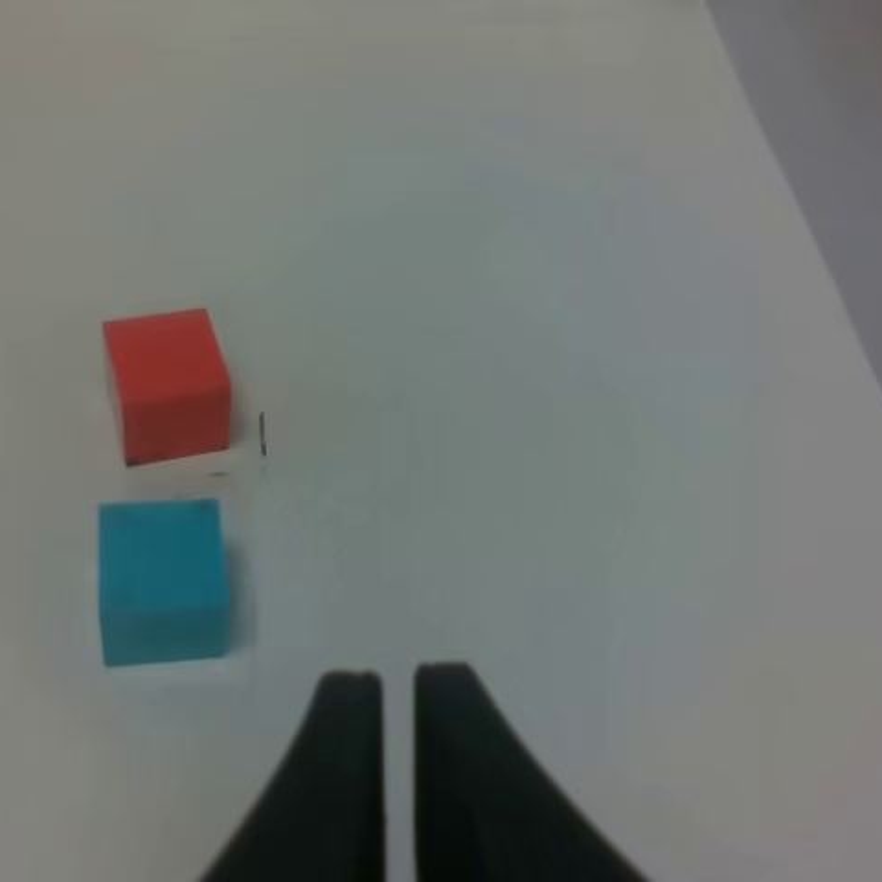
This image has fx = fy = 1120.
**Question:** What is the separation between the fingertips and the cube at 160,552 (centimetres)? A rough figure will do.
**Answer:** 25

